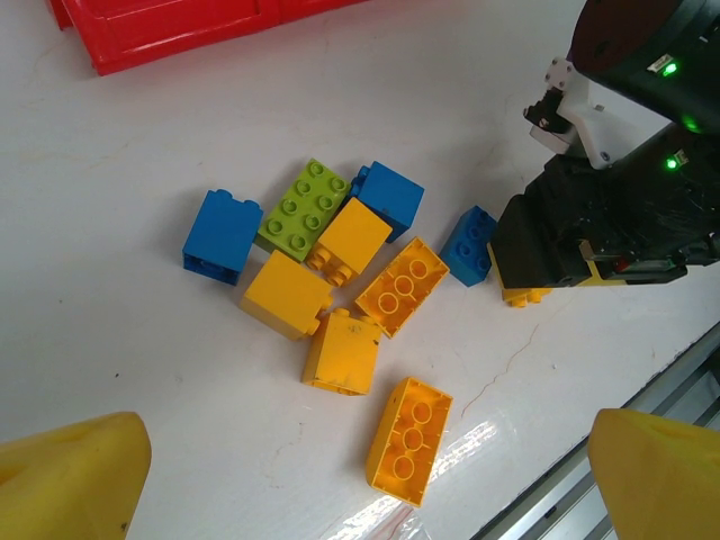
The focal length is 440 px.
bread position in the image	not in frame
